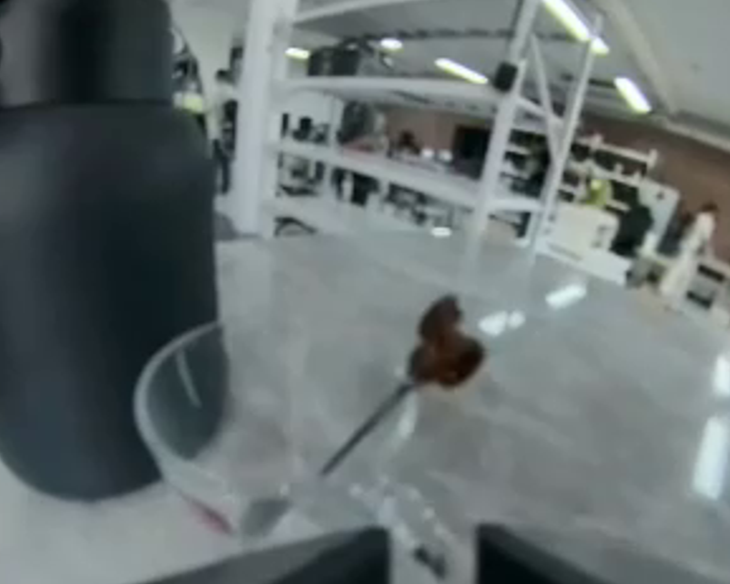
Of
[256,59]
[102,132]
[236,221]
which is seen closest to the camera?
[102,132]

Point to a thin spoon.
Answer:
(420, 370)

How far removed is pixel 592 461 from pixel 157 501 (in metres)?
0.261

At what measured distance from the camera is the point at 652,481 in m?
0.192

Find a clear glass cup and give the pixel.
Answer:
(226, 431)

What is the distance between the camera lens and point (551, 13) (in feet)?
4.234

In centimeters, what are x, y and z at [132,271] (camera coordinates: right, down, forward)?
(-8.6, -0.9, 13.4)

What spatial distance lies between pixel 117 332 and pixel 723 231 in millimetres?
6357

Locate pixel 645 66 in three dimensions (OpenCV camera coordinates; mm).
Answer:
(2843, -2528, 3144)

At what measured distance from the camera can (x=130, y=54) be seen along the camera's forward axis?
0.414ft

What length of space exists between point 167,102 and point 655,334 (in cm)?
57.2

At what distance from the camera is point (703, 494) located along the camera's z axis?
0.584 feet

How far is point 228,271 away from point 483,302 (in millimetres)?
297

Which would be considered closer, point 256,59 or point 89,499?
point 89,499

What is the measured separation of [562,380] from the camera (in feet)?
0.983

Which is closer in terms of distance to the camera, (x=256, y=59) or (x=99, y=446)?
(x=99, y=446)

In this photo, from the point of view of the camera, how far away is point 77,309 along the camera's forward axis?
0.394 ft

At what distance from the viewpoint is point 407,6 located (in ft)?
5.271

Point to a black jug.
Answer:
[74,254]

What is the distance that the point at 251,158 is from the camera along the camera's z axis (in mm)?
2782
